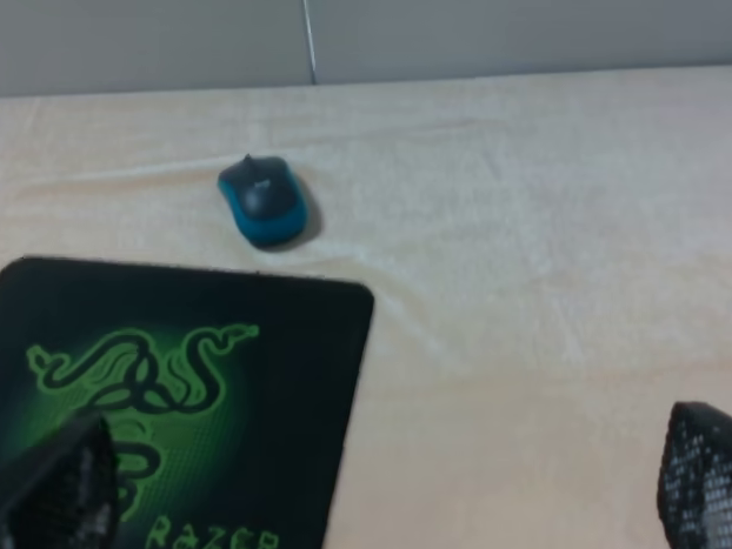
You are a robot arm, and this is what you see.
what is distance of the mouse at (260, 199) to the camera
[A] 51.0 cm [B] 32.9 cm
[A] 51.0 cm
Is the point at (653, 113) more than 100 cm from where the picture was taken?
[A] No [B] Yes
[A] No
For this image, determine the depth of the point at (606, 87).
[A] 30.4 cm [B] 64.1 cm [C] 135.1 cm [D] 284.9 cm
[B] 64.1 cm
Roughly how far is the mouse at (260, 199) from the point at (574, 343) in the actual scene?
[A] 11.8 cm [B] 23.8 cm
[B] 23.8 cm
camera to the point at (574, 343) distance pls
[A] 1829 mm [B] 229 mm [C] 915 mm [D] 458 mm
[D] 458 mm
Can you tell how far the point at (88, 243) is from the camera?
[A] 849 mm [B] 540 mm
[B] 540 mm
